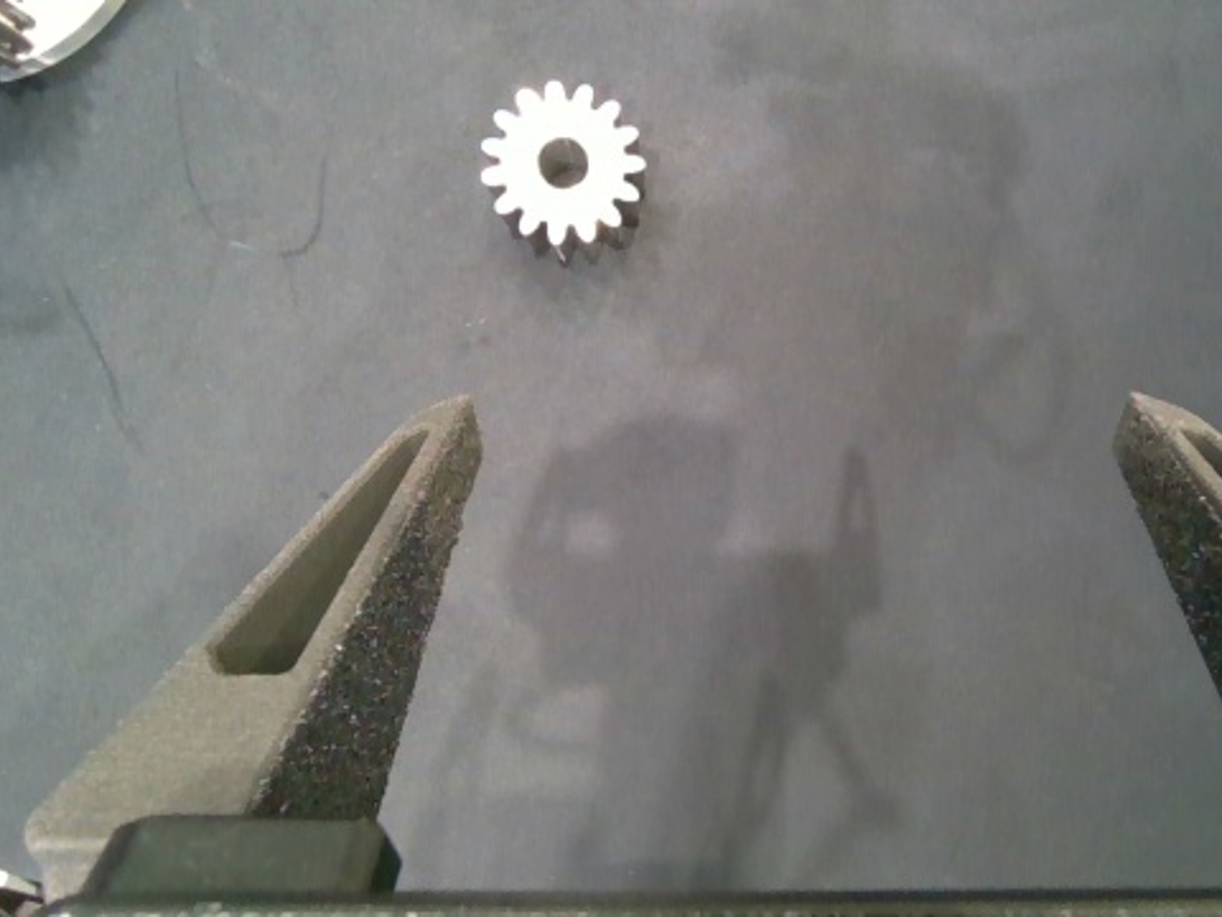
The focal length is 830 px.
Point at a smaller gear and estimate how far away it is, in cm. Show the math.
Position in the image: (566, 174)
Endpoints: (543, 94), (586, 252)
Size in pixels = sqrt((586 - 543)**2 + (252 - 94)**2) = 164 px
Actual size ~ 4.9 cm
Depth = focal length * actual size / size in pixels = 830 * 4.9 / 164 = 24.8 cm
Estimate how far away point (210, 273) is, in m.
0.28
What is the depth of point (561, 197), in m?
0.26
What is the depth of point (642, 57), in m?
0.28
